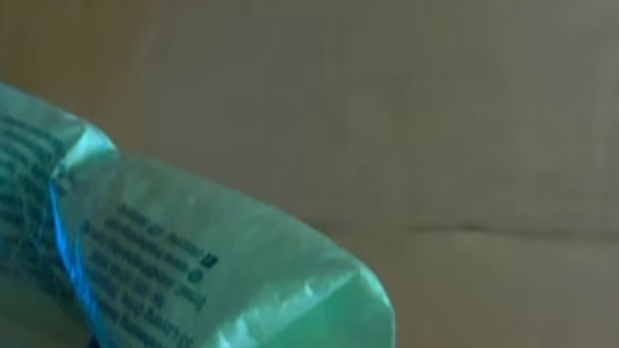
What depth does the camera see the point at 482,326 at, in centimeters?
27.7
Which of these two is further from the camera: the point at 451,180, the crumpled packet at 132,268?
point at 451,180
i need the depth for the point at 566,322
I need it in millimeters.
279
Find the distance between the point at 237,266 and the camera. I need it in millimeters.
77
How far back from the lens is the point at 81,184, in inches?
3.5
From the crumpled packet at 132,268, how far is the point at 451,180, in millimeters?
201
